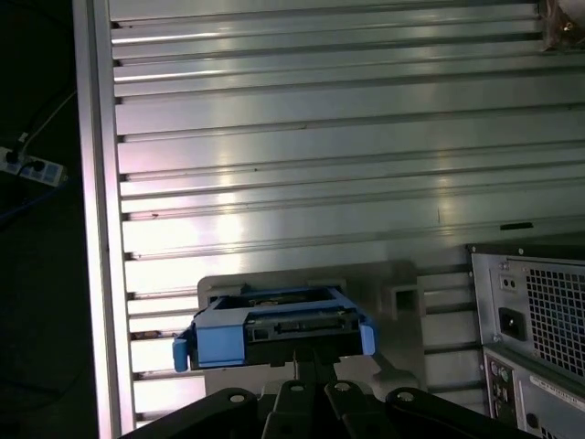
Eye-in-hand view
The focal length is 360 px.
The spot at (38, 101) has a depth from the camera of 120 cm.
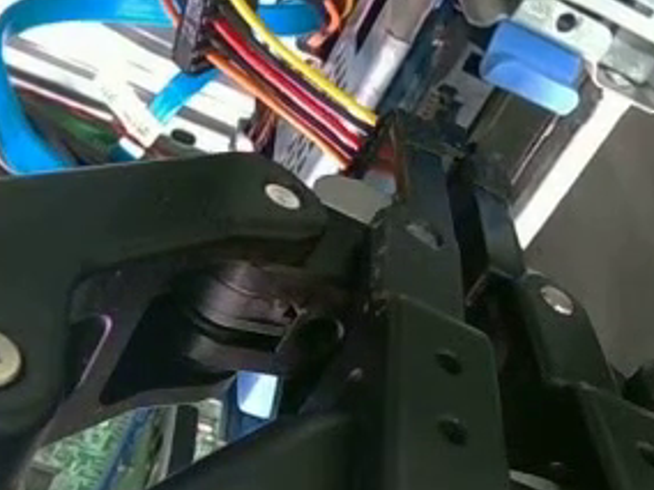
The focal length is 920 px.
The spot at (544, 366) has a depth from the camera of 11 cm.
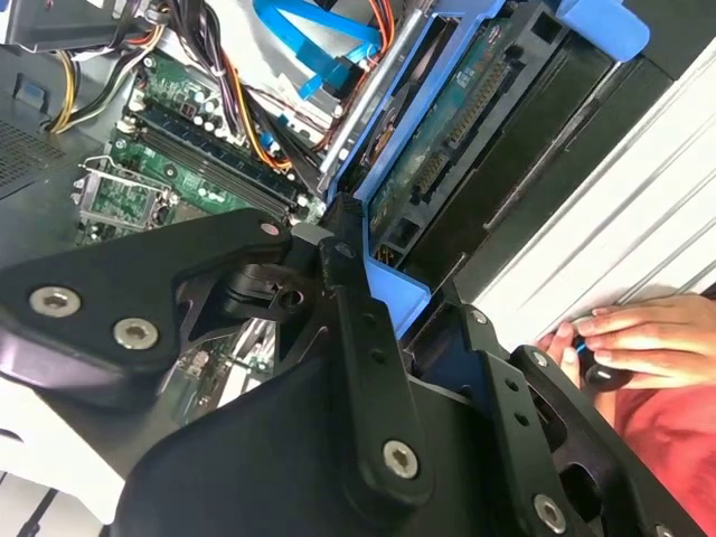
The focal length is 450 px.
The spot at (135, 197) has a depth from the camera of 38 cm.
